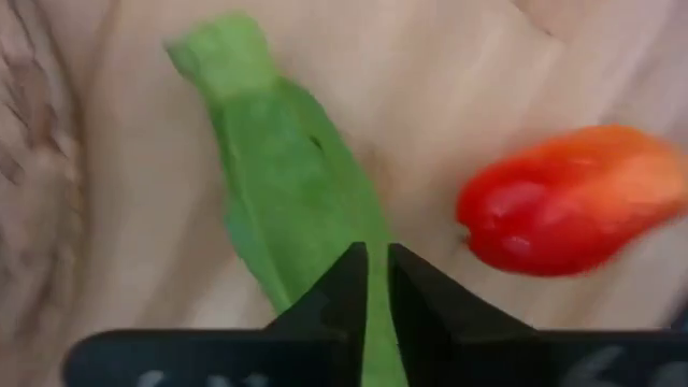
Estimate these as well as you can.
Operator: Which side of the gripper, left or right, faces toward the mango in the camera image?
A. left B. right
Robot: B
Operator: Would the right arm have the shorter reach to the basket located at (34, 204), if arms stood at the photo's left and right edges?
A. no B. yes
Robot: A
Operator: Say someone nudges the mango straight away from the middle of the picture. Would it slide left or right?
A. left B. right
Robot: B
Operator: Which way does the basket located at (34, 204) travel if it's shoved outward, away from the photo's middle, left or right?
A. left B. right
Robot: A
